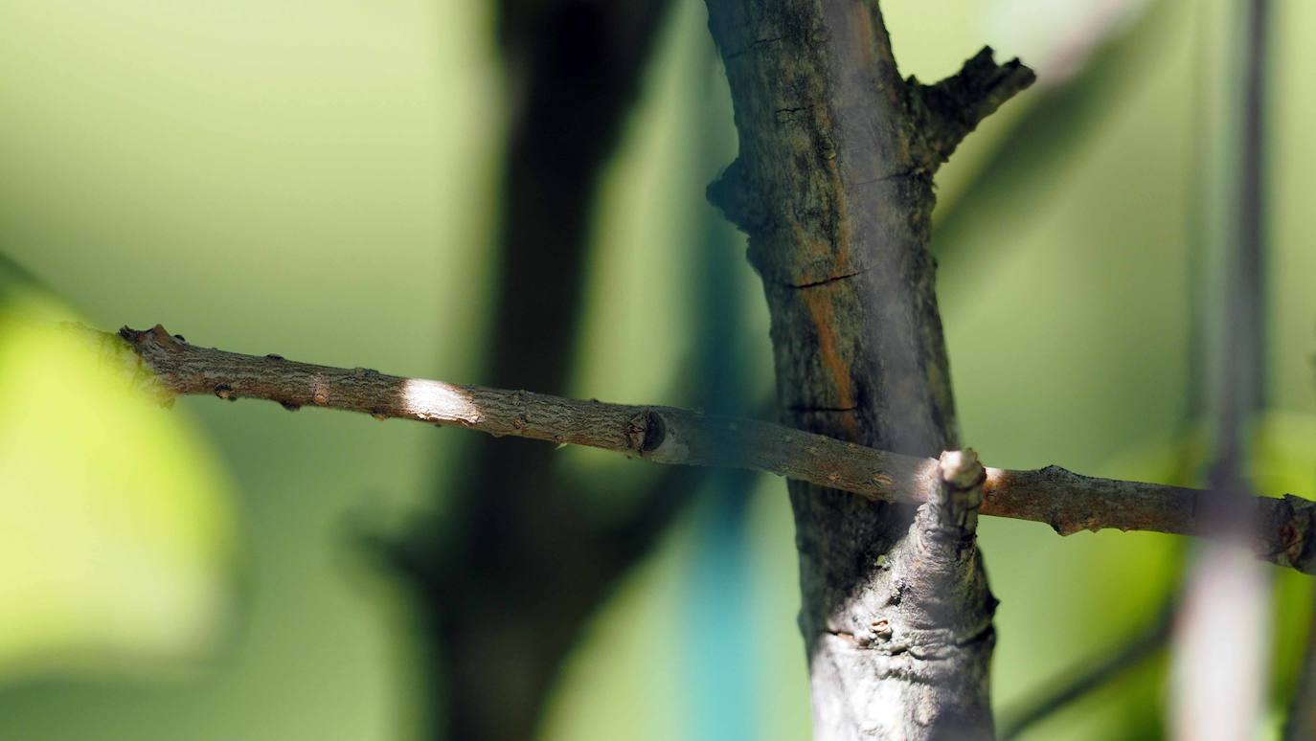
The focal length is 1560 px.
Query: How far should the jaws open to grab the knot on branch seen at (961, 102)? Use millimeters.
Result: 11
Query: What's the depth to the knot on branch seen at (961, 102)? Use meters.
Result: 0.204
